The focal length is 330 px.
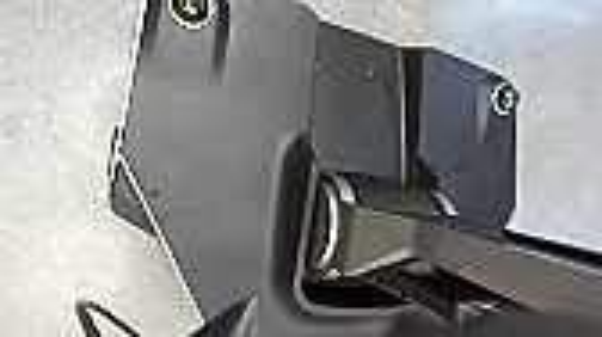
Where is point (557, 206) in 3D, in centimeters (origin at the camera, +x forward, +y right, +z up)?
(110.6, 87.4, -12.8)

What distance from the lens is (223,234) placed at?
0.39 m

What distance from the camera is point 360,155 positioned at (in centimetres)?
51.3

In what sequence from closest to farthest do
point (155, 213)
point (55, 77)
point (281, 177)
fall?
point (155, 213)
point (281, 177)
point (55, 77)

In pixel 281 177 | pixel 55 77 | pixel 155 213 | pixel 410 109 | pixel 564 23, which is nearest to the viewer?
pixel 155 213

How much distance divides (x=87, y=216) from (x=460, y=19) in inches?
41.49

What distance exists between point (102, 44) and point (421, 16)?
0.77 metres

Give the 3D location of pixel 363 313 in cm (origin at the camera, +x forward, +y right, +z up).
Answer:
(42.0, 8.1, -18.8)

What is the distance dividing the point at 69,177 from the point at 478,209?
752mm

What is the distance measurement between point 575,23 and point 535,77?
0.26m

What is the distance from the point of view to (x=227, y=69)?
411mm

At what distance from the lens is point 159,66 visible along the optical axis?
383 millimetres

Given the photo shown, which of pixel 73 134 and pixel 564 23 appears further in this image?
pixel 564 23

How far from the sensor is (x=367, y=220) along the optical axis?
1.081 feet

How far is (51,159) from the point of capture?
0.61m

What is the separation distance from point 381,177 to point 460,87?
0.21 m

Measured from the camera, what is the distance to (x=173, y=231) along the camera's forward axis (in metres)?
0.37

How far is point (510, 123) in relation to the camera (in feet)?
1.94

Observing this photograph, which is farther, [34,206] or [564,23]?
[564,23]

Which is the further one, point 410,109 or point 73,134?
point 73,134

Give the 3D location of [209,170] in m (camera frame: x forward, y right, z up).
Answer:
(0.392, -0.110, -0.002)

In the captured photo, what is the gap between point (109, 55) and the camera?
0.63 metres

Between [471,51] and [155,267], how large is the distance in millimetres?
1003
